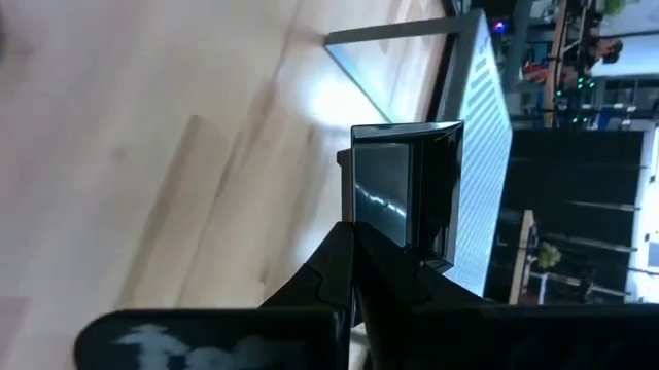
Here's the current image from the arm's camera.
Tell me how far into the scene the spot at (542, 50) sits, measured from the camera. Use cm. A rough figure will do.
321 cm
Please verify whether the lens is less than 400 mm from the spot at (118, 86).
Yes
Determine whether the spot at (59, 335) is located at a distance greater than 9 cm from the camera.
Yes
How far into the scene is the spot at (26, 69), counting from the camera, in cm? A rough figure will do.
17 cm
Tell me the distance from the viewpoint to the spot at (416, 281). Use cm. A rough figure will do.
7 cm
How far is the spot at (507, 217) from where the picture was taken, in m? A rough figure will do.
2.70 m
